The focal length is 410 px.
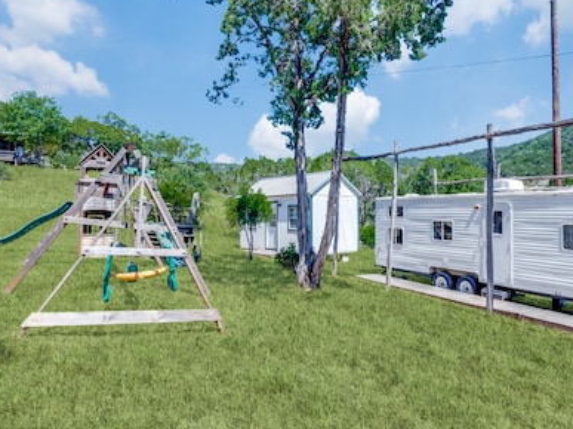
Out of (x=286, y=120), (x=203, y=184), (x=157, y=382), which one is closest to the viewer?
(x=157, y=382)

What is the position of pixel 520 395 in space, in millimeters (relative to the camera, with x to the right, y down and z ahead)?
(3383, 2614, 5612)

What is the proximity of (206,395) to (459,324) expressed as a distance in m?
5.94

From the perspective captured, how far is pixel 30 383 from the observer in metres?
6.41

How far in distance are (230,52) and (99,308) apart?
9525mm

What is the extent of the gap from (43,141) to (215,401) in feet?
190

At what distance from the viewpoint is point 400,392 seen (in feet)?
19.3

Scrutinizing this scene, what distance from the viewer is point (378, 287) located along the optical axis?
1357 centimetres

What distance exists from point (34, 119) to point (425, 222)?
55588mm

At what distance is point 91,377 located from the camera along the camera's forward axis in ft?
21.6

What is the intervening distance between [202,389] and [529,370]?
5216 mm

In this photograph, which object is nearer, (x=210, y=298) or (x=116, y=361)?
(x=116, y=361)

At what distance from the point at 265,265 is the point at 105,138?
51.8m

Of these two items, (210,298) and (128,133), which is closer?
(210,298)

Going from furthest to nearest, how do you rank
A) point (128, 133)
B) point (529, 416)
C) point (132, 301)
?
point (128, 133) → point (132, 301) → point (529, 416)

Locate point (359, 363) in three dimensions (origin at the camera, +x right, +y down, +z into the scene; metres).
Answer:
(1.29, 2.57, 7.08)

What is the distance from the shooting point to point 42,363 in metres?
7.18

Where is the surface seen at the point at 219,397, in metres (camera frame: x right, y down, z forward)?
(-0.87, 2.53, 5.92)

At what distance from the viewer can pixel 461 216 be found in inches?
475

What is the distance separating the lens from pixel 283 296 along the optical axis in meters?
12.1

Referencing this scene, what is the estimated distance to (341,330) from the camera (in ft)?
29.2

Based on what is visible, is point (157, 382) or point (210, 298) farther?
point (210, 298)

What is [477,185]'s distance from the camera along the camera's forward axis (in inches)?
1382
